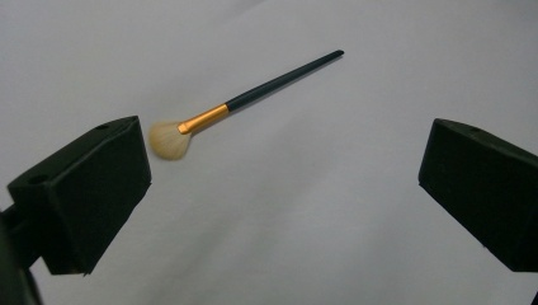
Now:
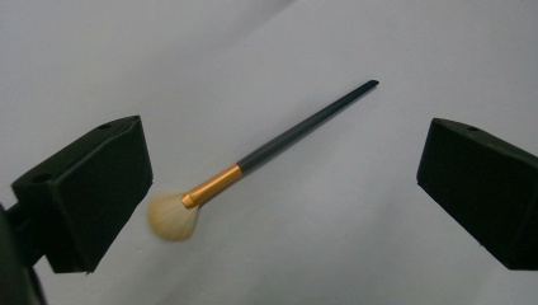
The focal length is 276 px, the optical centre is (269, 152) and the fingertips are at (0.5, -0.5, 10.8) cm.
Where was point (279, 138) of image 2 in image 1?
[260, 87]
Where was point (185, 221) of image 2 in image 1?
[180, 144]
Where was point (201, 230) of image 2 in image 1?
[192, 155]
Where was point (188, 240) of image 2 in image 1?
[181, 161]
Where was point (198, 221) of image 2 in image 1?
[190, 147]
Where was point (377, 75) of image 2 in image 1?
[343, 47]
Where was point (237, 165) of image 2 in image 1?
[225, 104]
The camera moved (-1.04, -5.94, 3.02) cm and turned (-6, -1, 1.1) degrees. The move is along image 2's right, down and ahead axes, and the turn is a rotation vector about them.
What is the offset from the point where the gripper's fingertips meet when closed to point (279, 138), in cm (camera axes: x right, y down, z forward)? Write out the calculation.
Match in image 1: (260, 87)
Lens distortion: small
Corrected for the turn = (260, 87) rotated by (6, 1, -1.1) degrees = (263, 56)
Parallax in y = 56 - 138 = -82 px
Pixels from centre = 56 - 152 = -96 px
Depth = (focal length · move down - pixels from centre · move ahead) / parallax = (276 · (-5.94) - (-96) · 3.02) / (-82) = (-1639.44 - (-289.92)) / (-82) = -1349.52 / (-82) = 16.5 cm
Right of the camera = (x - centre x) · depth / focal length = (279 - 269) · 16.5 / 276 = 0.6 cm
Down from the camera = (y - centre y) · depth / focal length = (138 - 152) · 16.5 / 276 = -0.8 cm
Offset = (right, down, depth) - fingertips = (0.6, -0.8, 16.5) - (0.5, -0.5, 10.8) = (0.1, -0.3, 5.7) cm
Between the fingers? no
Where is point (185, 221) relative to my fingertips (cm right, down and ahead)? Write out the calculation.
Match in image 1: (180, 144)
Lens distortion: small
Corrected for the turn = (180, 144) rotated by (6, 1, -1.1) degrees = (184, 117)
Parallax in y = 117 - 221 = -104 px
Pixels from centre = 117 - 152 = -35 px
Depth = (focal length · move down - pixels from centre · move ahead) / parallax = (276 · (-5.94) - (-35) · 3.02) / (-104) = (-1639.44 - (-105.7)) / (-104) = -1533.74 / (-104) = 14.7 cm
Right of the camera = (x - centre x) · depth / focal length = (185 - 269) · 14.7 / 276 = -4.5 cm
Down from the camera = (y - centre y) · depth / focal length = (221 - 152) · 14.7 / 276 = 3.7 cm
Offset = (right, down, depth) - fingertips = (-4.5, 3.7, 14.7) - (0.5, -0.5, 10.8) = (-5.0, 4.2, 3.9) cm
Between the fingers? no
